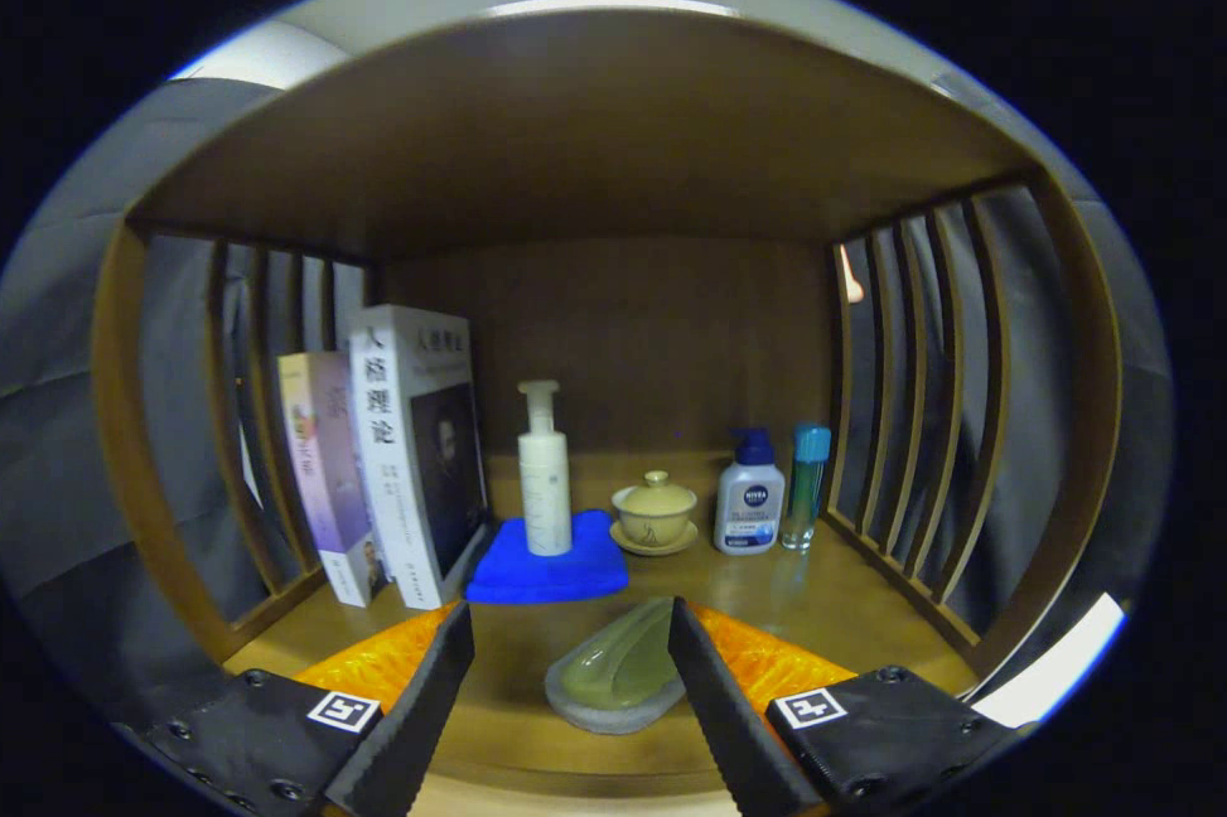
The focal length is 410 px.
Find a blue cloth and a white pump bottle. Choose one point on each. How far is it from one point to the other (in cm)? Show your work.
Blue cloth: at (520, 576), depth ≈ 31.6 cm
White pump bottle: at (542, 444), depth ≈ 34.5 cm
Gap in the image plane ≈ 12.3 cm
Depth gap = 34.5 - 31.6 = 2.9 cm
Total distance = sqrt(gap in the image plane^2 + depth gap^2) = sqrt(12.3^2 + 2.9^2) = 12.6 cm
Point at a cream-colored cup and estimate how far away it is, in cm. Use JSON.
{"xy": [653, 507], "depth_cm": 35.7}
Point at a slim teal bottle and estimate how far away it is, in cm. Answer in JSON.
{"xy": [811, 438], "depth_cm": 32.7}
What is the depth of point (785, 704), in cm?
6.4
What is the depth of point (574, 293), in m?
0.41
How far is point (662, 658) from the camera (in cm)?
20.2
